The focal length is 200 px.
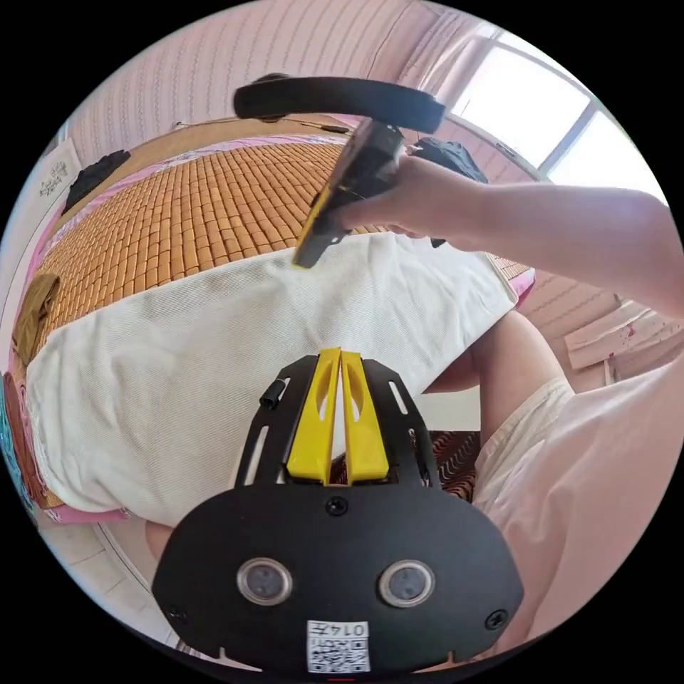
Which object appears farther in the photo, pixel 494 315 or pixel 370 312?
pixel 494 315

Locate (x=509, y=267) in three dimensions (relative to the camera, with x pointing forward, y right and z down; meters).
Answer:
(0.551, 0.602, -0.295)

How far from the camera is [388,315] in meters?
0.250

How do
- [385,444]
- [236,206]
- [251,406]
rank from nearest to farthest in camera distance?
[385,444]
[251,406]
[236,206]

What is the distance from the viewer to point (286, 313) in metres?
0.212

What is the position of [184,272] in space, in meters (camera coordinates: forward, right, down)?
(0.243, -0.253, -0.120)

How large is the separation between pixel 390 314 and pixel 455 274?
0.198 m

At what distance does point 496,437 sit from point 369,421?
0.324m

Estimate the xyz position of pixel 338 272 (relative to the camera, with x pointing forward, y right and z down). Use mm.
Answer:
(256, -8, -101)

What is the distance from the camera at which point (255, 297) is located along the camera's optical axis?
8.34 inches

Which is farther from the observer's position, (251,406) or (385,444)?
(251,406)

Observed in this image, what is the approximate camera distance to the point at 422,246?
1.085 feet

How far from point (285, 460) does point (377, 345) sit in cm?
18.5

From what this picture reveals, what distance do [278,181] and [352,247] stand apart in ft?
1.158

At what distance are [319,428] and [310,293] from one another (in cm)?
18.8

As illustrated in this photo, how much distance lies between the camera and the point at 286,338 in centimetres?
20.4

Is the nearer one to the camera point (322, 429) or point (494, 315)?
point (322, 429)

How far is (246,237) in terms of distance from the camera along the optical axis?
0.981 ft

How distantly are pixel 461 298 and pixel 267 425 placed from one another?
0.356 metres

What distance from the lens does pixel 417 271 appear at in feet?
0.986

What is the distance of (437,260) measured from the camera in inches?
12.99

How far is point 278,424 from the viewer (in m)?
0.073

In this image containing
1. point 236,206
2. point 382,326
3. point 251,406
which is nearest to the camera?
point 251,406
